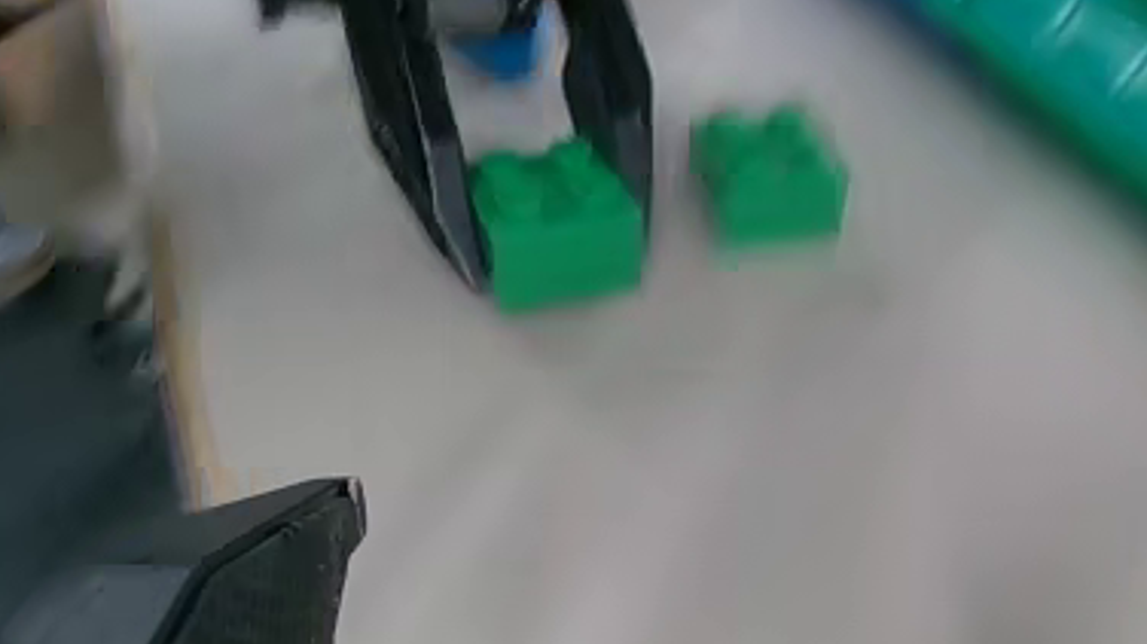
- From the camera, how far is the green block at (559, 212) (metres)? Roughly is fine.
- ~0.25 m
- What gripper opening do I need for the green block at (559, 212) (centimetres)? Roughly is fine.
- ~3 cm
